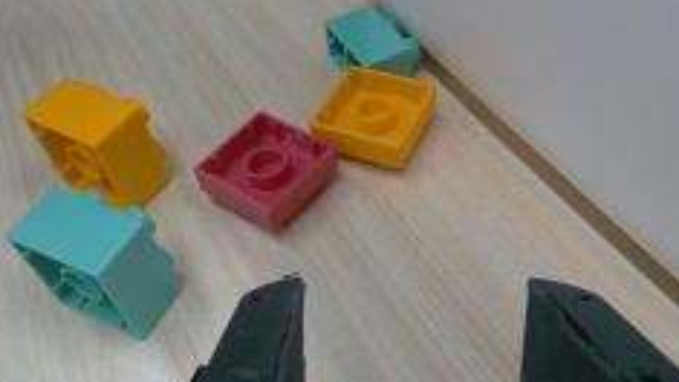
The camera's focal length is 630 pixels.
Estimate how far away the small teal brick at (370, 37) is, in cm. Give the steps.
Actual span ≈ 3.2 cm
Endpoints: (327, 33), (416, 42)
Span in the image = √((416 − 327)² + (42 − 33)²) = 89 px
Distance from the camera = focal length × actual span ÷ span in the image = 630 × 3.2 ÷ 89 = 22.7 cm
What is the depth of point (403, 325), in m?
0.171
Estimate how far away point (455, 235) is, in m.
0.187
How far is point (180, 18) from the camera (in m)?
0.263
